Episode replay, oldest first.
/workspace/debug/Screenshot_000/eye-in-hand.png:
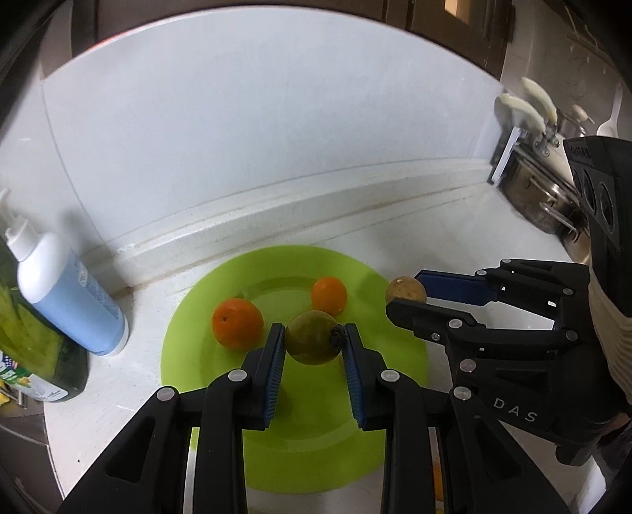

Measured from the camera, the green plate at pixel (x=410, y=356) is 18.1 centimetres away.
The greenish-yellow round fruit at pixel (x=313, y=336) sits 10.4 centimetres from the camera.
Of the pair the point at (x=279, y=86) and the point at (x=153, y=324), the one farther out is the point at (x=153, y=324).
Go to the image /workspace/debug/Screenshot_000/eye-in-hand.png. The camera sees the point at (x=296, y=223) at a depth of 28.4 centimetres.
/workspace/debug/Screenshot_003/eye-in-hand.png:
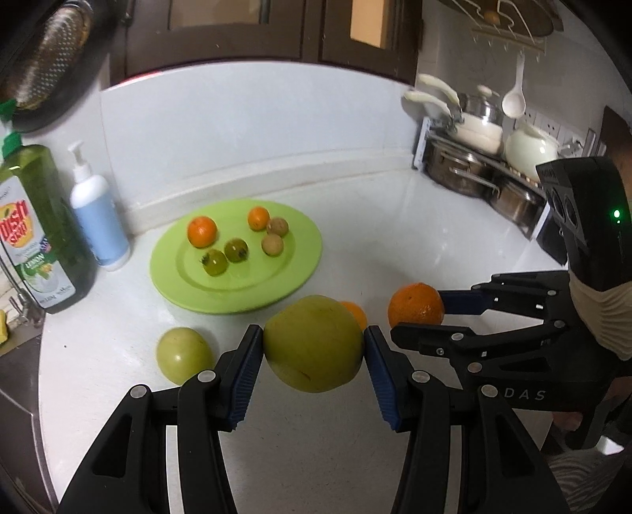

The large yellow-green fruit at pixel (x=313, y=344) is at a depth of 9.8 centimetres.
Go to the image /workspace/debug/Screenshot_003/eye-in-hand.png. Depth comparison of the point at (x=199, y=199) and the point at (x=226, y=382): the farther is the point at (x=199, y=199).
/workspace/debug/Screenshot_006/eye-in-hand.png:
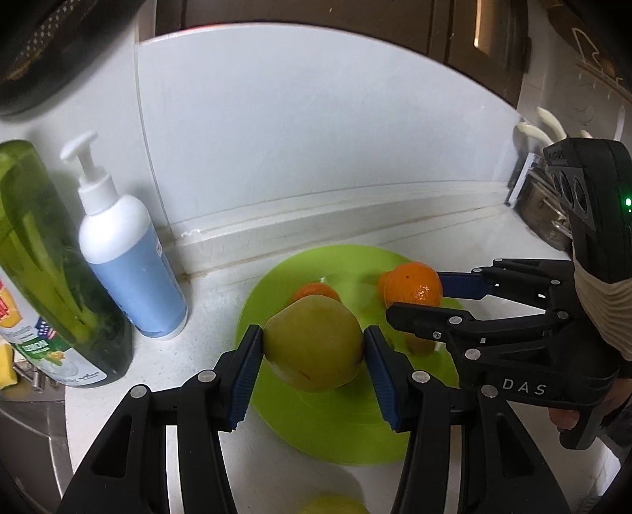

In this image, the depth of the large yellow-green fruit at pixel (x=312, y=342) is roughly 9.8 centimetres.
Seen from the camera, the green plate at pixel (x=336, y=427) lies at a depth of 14.7 centimetres.
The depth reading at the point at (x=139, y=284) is 14.1 centimetres.
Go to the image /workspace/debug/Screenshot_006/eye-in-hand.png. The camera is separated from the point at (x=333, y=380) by 9.9 centimetres.
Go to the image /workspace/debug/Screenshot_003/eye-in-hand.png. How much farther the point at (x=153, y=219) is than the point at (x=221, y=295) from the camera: 9.8 centimetres.
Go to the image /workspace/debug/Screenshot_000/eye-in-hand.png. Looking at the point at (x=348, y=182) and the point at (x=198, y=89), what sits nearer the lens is the point at (x=198, y=89).
